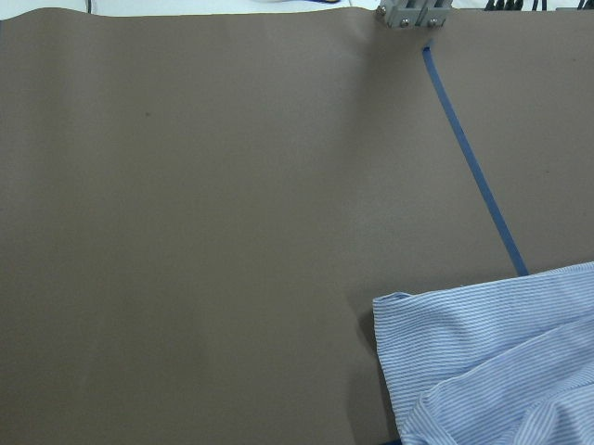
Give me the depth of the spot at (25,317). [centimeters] 27.5 cm.
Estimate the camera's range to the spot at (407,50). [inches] 17.3 in.
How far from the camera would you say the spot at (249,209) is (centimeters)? 33.4 cm.
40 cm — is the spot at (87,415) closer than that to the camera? Yes.
